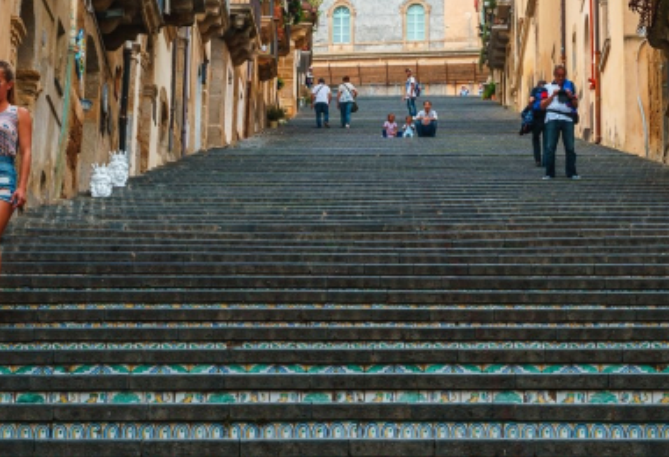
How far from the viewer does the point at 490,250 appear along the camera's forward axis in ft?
37.6

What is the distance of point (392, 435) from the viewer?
696 cm

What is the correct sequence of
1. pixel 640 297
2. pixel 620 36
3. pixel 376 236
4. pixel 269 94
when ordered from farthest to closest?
pixel 269 94, pixel 620 36, pixel 376 236, pixel 640 297

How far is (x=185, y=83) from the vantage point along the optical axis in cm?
2952

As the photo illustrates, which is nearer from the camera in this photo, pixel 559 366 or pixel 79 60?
pixel 559 366

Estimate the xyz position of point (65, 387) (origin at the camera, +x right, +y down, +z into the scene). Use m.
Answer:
(-1.28, 0.76, 7.54)

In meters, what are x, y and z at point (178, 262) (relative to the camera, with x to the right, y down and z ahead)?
(-1.04, 0.23, 10.45)

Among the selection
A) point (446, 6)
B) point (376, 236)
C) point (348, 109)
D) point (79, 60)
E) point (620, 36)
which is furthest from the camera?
point (446, 6)

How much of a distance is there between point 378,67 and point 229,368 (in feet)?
217

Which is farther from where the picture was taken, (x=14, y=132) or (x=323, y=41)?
(x=323, y=41)

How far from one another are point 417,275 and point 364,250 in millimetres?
1432

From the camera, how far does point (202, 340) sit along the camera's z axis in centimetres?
848

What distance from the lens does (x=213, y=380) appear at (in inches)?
298

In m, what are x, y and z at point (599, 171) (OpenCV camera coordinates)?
(3.35, -0.72, 19.66)

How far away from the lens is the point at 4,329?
8.46m

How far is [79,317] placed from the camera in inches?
348

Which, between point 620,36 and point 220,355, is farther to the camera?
point 620,36

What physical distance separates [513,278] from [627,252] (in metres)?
1.82

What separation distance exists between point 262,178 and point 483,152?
6.38 m

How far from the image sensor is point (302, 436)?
699 centimetres

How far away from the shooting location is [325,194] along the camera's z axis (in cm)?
1657

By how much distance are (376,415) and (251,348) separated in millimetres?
1314

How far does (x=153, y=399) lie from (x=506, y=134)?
24.9 meters
